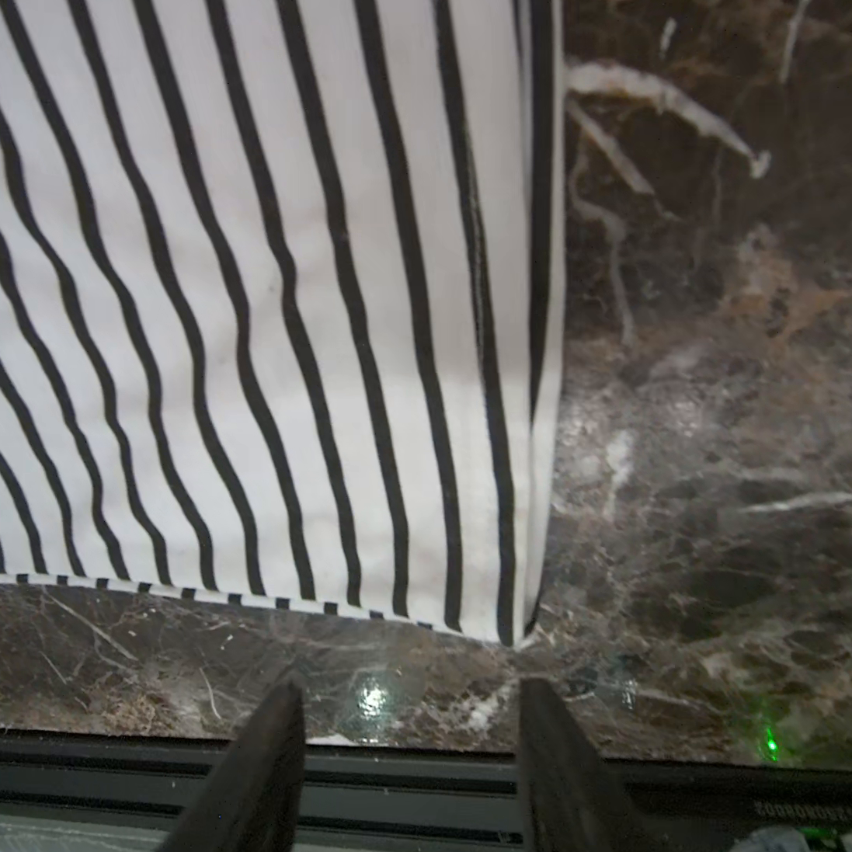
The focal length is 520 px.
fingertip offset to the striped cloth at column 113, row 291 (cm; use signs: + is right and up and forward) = (-9.3, 4.7, 9.7)
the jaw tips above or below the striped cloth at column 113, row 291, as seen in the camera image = below
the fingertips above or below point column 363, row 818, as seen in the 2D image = above
